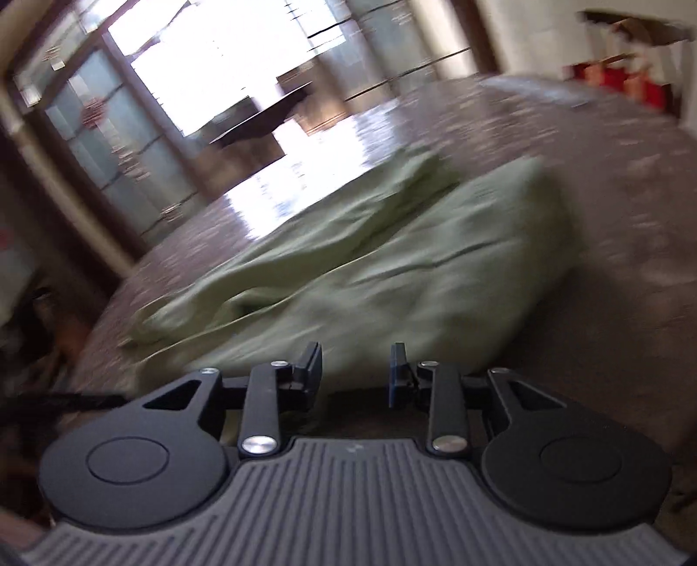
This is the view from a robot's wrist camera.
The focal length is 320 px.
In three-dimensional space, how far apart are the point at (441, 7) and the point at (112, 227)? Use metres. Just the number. 3.201
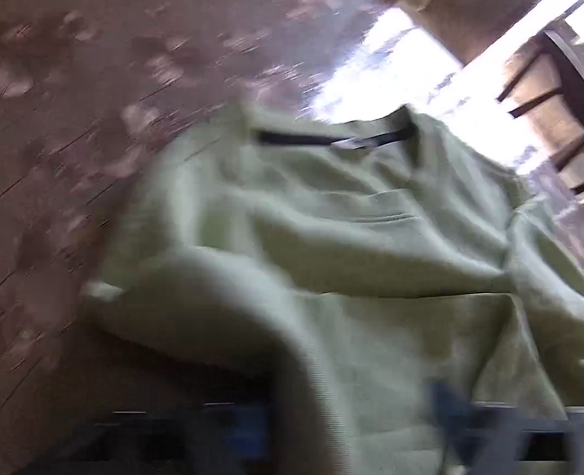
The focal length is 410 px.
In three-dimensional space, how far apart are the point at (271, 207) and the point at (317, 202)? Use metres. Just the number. 0.032
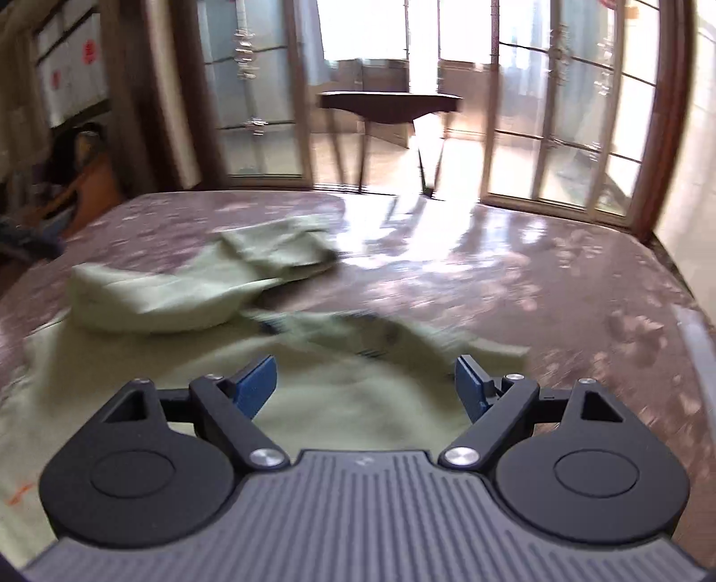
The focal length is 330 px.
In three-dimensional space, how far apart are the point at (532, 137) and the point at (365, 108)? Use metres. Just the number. 1.370
